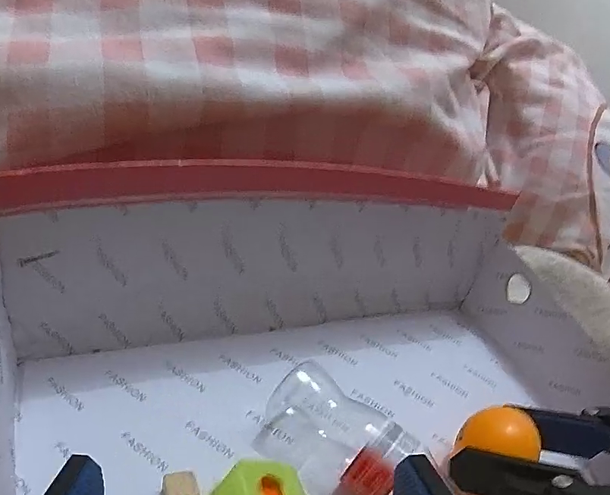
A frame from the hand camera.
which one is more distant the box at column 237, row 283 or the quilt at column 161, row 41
The box, it's more distant.
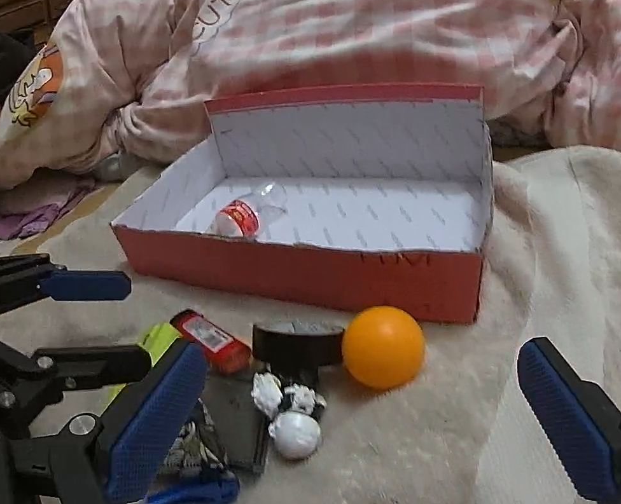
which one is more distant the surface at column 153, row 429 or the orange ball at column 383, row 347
The orange ball at column 383, row 347, it's more distant.
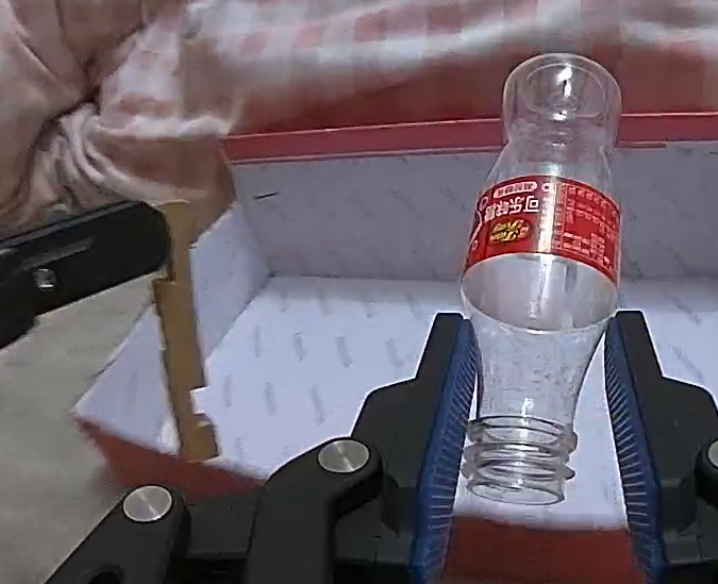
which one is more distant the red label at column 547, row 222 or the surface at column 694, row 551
The red label at column 547, row 222, it's more distant.
